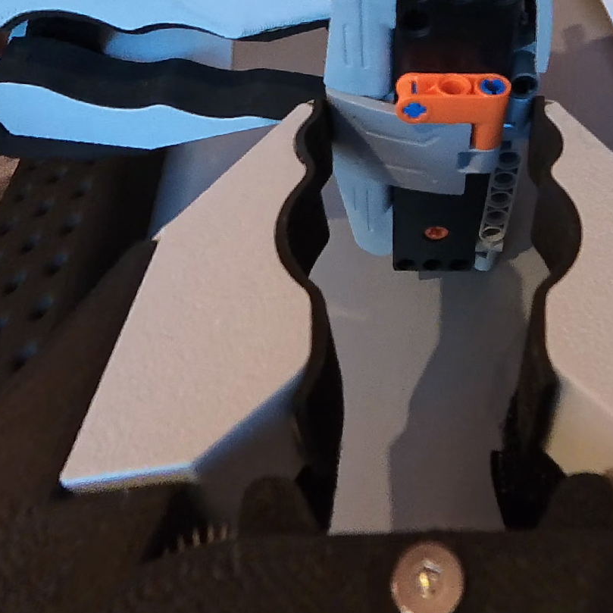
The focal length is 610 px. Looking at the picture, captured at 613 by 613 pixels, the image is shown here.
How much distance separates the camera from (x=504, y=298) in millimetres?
178

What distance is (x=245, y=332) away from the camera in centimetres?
8.4

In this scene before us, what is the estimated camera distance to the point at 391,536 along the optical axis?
60 millimetres

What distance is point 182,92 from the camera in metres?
0.160

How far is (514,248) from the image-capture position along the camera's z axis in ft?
0.599

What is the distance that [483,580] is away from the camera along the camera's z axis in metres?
0.055

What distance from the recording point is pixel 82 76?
16.7 centimetres

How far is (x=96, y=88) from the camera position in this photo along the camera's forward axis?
0.167 meters

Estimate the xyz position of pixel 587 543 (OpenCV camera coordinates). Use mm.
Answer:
(25, 20, 55)

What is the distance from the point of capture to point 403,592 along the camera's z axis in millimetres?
58
